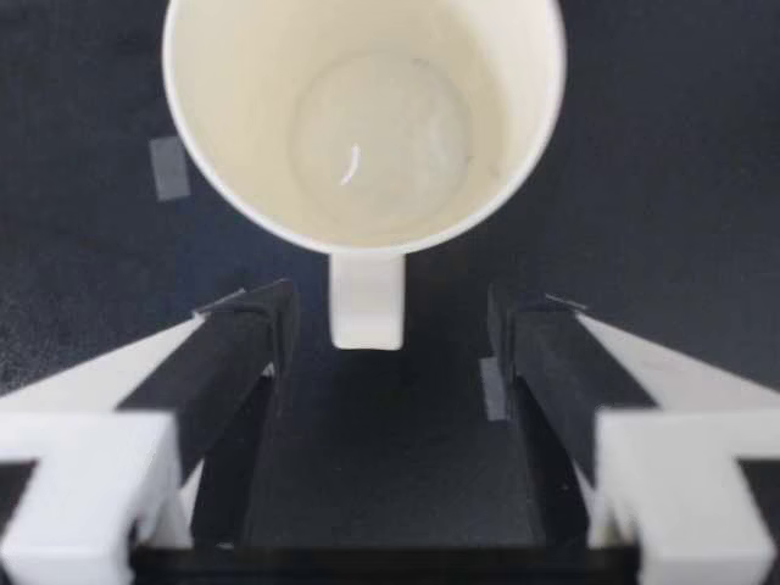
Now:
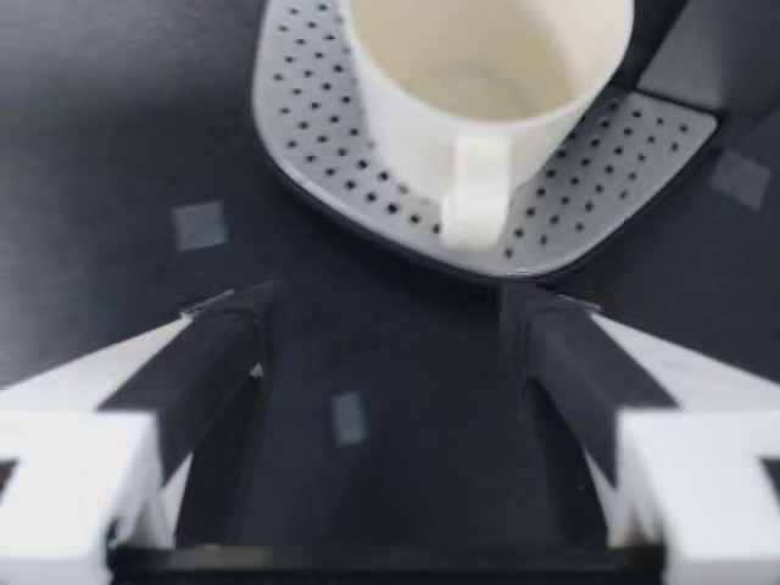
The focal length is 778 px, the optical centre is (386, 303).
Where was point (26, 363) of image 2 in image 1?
out of view
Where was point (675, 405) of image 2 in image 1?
on the gripper
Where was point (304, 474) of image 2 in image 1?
[116, 233]
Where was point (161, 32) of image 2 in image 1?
out of view
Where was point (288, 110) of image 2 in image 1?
out of view
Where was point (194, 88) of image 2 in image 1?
out of view
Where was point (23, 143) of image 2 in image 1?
out of view
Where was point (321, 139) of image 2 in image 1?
out of view
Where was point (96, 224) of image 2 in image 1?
out of view
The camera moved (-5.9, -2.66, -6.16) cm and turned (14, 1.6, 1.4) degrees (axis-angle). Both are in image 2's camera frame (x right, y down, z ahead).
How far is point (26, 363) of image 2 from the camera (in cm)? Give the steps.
In image 1: out of view, so can't triangulate
Estimated depth ≈ 30.6 cm
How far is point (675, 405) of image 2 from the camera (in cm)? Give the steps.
In image 1: it moves with the camera, so can't triangulate
Estimated depth ≈ 7.0 cm
